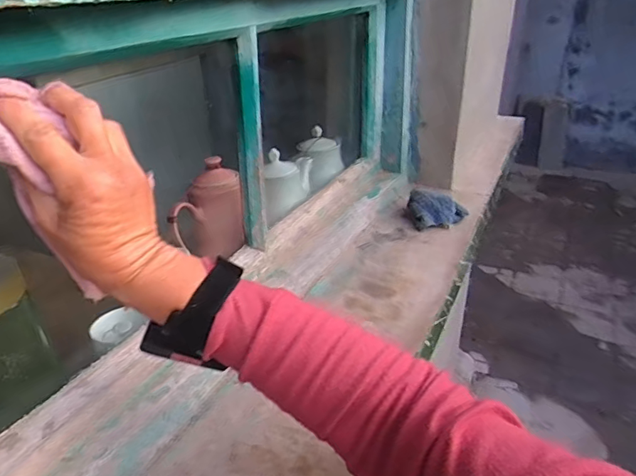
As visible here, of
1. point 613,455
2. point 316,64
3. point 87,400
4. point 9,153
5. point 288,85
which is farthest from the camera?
point 613,455

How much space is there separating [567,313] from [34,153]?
2.833 m

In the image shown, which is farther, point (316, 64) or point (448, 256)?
point (316, 64)

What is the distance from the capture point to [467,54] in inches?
37.27

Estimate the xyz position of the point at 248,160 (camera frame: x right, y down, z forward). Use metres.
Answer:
(-0.084, -0.093, 0.595)

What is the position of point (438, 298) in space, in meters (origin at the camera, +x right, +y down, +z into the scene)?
(0.166, 0.084, 0.689)

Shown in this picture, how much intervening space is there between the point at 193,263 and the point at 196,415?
0.720 feet

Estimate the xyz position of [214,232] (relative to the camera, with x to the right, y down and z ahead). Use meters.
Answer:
(-0.141, -0.007, 0.673)

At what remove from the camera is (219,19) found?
471 millimetres

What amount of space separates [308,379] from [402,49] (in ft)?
2.507

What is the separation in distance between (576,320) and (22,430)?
273.4cm

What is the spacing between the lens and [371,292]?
699 mm

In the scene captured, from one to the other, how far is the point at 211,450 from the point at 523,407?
194.9cm

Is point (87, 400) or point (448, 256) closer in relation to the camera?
point (87, 400)

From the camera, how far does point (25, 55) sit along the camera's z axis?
31.6cm

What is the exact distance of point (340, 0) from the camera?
689 mm

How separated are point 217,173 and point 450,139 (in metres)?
0.537

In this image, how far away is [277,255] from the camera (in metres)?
0.686

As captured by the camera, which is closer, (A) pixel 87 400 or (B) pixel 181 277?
(B) pixel 181 277

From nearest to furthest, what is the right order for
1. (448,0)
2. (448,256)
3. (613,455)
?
1. (448,256)
2. (448,0)
3. (613,455)

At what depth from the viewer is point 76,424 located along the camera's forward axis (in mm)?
412

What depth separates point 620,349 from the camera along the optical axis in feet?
7.749

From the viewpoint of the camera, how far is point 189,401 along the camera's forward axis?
489 mm
